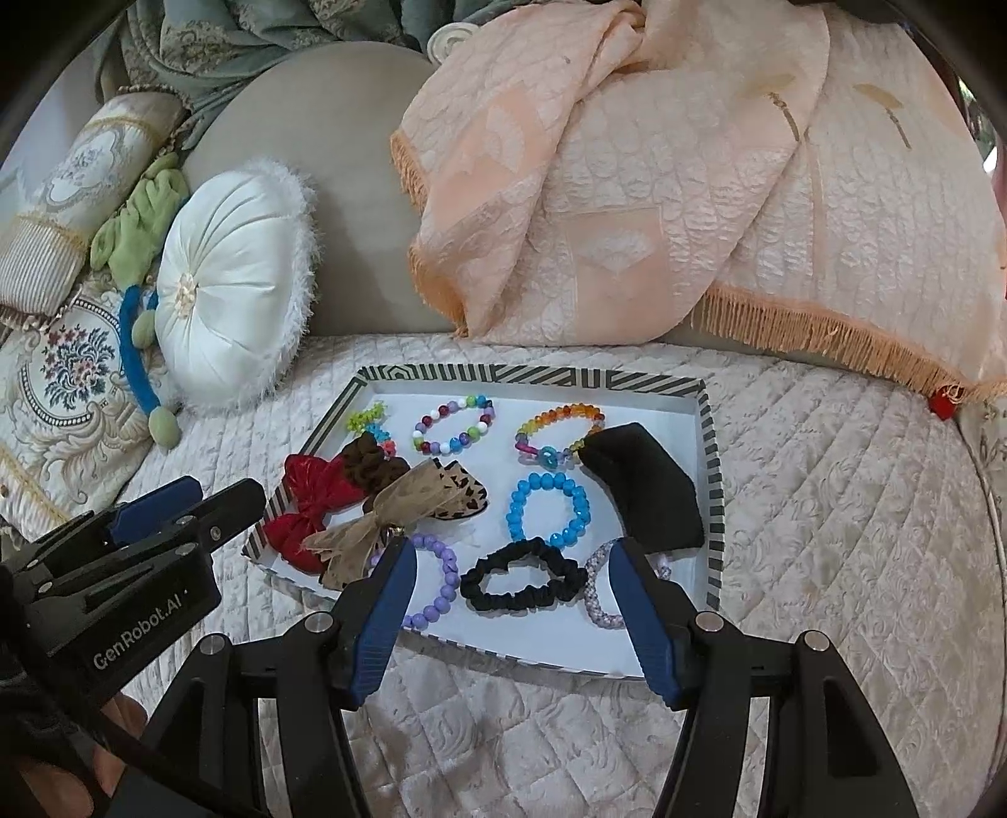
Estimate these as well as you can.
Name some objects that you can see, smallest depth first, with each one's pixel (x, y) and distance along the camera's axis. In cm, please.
1. black scrunchie: [570, 578], 21.6 cm
2. black fabric pouch: [655, 501], 21.7 cm
3. purple beaded bracelet: [430, 613], 22.6 cm
4. beige hair bow: [347, 547], 24.8 cm
5. blue beaded bracelet: [576, 526], 24.9 cm
6. brown scrunchie: [367, 465], 27.8 cm
7. rainbow beaded bracelet: [548, 457], 28.6 cm
8. red hair bow: [318, 487], 29.4 cm
9. white striped tray: [677, 411], 30.4 cm
10. rainbow beaded bracelet: [474, 433], 32.2 cm
11. round white pillow: [235, 279], 36.2 cm

